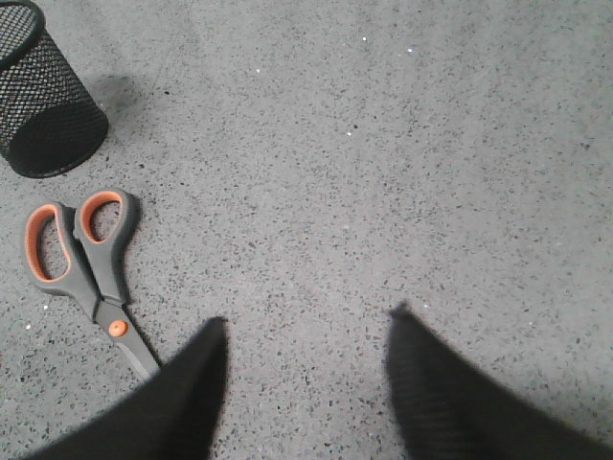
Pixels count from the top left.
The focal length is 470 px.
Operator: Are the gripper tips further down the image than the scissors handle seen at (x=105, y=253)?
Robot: Yes
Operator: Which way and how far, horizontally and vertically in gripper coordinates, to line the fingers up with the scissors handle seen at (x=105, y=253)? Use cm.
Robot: 13.1 cm to the left and 5.7 cm down
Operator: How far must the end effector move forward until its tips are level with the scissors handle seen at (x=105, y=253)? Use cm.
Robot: Approx. 18.2 cm
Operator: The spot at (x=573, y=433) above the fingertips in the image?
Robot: No
